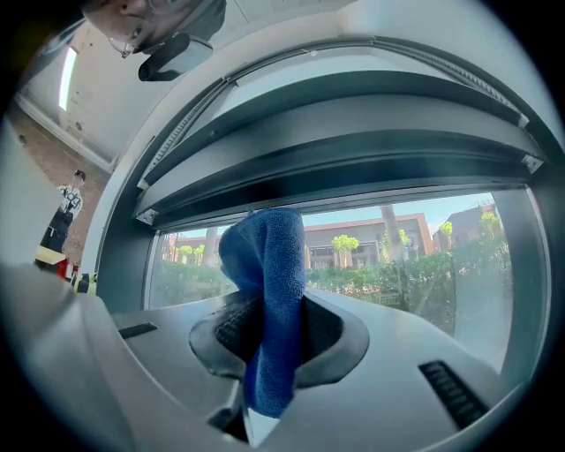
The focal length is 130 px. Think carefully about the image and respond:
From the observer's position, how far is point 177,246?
26.1 cm

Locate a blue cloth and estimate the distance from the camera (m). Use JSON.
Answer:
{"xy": [269, 300], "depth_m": 0.079}

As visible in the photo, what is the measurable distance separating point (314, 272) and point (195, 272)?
0.746 feet

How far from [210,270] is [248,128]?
0.764 ft

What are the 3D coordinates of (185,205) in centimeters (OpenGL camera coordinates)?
(-16.8, 3.1, -20.0)

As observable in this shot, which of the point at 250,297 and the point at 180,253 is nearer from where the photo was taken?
the point at 250,297

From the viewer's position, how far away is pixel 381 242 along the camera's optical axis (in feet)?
0.481

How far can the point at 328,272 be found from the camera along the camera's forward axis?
16.1cm

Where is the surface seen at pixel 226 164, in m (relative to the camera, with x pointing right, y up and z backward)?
(-0.054, 0.056, -0.116)

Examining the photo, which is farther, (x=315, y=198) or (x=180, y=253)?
(x=180, y=253)

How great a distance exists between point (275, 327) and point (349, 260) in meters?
0.123

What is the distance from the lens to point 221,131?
0.143 m

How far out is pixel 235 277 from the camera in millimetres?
112

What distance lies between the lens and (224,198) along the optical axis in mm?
176

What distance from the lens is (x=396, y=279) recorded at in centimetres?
13.2

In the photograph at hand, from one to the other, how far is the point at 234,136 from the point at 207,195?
9.1cm

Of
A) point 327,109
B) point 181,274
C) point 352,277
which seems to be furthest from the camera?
point 181,274

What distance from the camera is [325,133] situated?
0.292 feet

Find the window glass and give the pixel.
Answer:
(406, 248)
